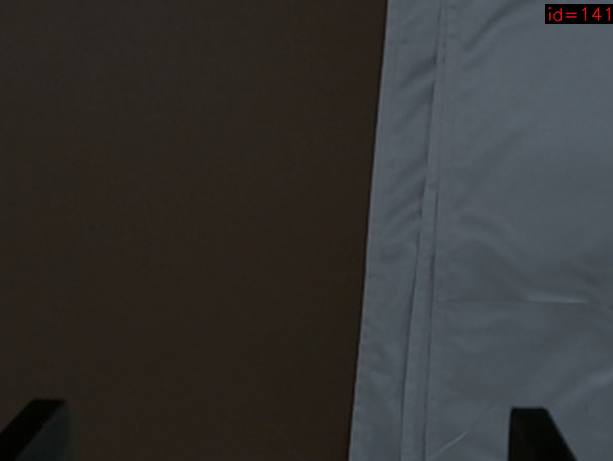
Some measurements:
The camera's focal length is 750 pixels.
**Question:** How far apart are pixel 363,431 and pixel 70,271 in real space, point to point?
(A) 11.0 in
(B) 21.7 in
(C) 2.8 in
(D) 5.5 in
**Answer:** A

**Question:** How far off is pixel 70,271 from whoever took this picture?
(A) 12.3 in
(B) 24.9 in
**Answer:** B

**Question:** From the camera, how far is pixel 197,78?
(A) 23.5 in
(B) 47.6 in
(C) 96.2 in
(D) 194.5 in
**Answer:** A

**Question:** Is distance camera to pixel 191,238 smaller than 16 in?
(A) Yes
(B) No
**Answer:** B

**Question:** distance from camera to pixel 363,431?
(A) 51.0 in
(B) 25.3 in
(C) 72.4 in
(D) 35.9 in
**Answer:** B

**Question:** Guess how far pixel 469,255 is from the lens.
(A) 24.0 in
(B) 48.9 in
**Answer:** A

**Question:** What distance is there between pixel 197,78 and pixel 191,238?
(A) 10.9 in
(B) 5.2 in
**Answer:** B

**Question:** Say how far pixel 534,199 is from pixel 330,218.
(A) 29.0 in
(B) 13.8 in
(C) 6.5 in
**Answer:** C

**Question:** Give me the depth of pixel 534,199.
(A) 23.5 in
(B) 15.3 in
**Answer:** A

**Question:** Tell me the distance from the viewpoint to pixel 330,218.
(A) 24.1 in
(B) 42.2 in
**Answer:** A

